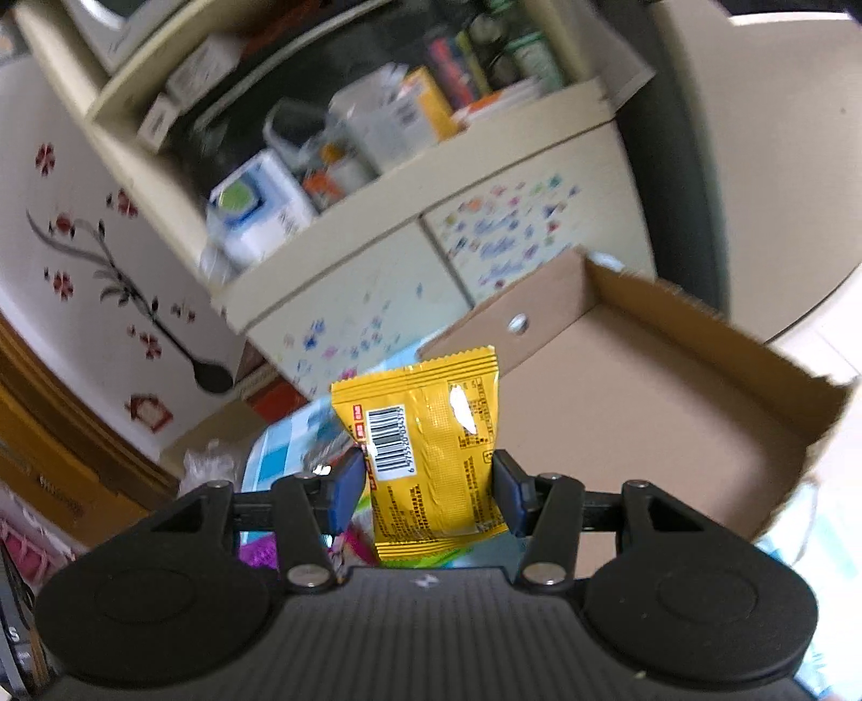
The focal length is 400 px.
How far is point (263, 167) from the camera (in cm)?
39.2
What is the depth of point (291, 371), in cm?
52.3
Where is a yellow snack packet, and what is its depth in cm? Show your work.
Location: (431, 447)
Endpoints: (410, 365), (456, 550)
Apparent span = √((456 - 410)² + (550 - 365)²) = 191 px
Actual span ≈ 6.5 cm
Depth = focal length × actual span / apparent span = 400 × 6.5 / 191 = 13.6 cm
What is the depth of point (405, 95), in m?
0.331
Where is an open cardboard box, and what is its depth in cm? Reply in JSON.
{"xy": [673, 431], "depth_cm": 24.9}
